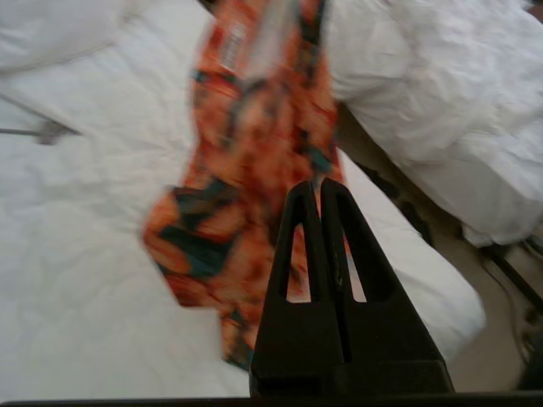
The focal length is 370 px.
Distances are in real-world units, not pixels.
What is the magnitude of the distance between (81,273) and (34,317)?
92 millimetres

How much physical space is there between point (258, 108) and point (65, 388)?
1.757ft

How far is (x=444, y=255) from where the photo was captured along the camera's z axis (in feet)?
5.018

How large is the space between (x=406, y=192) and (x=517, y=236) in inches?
21.23

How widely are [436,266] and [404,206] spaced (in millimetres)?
839

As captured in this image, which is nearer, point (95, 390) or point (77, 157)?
point (95, 390)

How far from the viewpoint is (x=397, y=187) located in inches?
65.79

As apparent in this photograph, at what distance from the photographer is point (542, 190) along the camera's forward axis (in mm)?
1075

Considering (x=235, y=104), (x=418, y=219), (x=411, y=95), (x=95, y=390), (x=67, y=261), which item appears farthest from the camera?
(x=418, y=219)

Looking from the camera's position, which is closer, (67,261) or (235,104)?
(235,104)

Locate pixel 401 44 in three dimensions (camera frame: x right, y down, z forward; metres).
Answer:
(0.425, -0.519, 1.181)

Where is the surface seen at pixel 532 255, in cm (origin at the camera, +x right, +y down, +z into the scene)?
(119.2, 23.9, 161.6)

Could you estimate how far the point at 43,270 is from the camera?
2.052 ft

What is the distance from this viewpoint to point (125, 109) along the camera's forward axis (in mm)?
861

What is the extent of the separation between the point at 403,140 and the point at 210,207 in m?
1.137

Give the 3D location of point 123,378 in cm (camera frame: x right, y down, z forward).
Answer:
(-22.3, 26.5, 55.7)

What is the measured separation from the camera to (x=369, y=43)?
1.230 metres

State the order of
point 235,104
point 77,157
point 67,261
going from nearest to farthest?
point 235,104 < point 67,261 < point 77,157

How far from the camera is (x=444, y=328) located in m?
0.753

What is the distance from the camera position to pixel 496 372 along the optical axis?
1.285 m

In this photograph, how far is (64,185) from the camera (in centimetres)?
72.7

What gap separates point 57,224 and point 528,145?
1.286 meters
